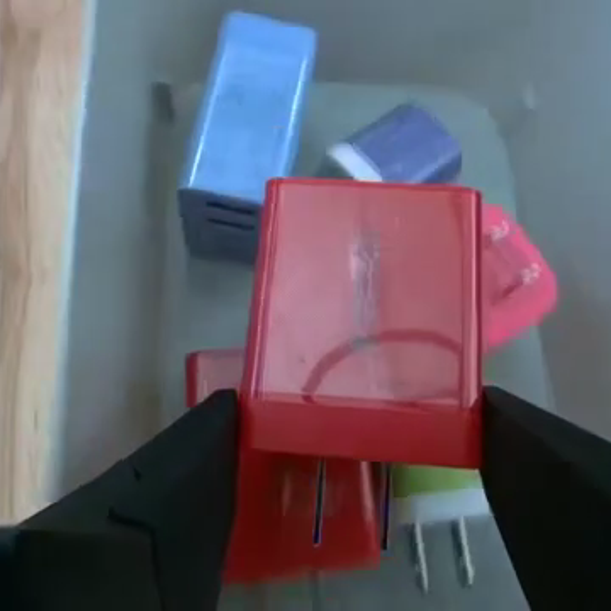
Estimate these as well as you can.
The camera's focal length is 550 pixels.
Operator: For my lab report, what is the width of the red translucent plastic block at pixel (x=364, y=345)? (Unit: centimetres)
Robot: It's about 4.2 cm across.
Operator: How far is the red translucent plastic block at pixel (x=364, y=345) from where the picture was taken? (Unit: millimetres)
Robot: About 100 mm from the camera.
